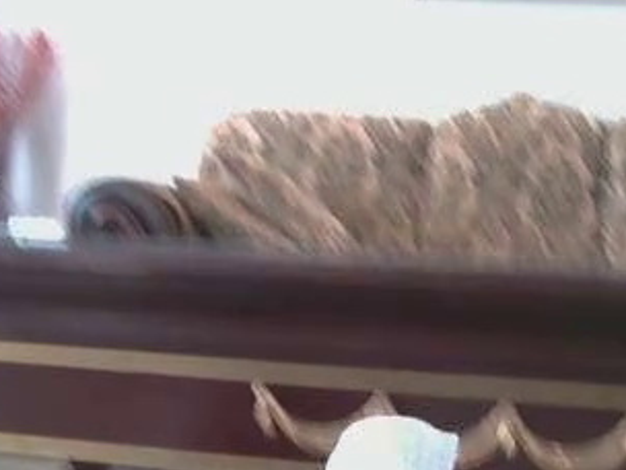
Distance from camera: which is greater, the point at (108, 54) or the dark glossy table at pixel (353, 353)?

the point at (108, 54)

What's the camera depth reading for the point at (95, 262)?

It's 0.72 metres away.

Which of the point at (180, 403) or the point at (361, 114) is the shorter distance from the camera?

That's the point at (180, 403).

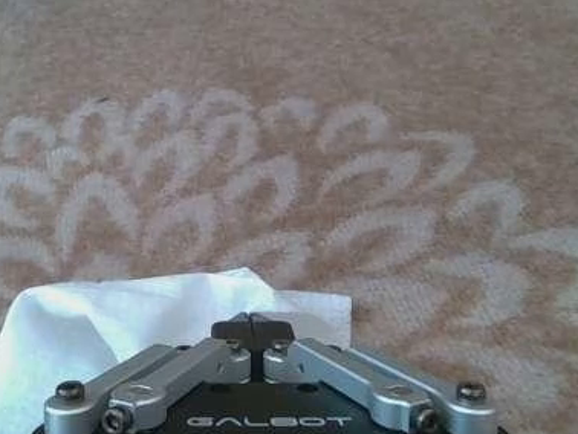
Distance from camera: which is greater, the point at (412, 297) or the point at (387, 71)?

the point at (387, 71)

What's the camera depth reading for the point at (389, 333)?

It's 0.24 metres away.

Which of the point at (219, 37) or the point at (127, 171) is the shorter distance from the camera?

That's the point at (127, 171).

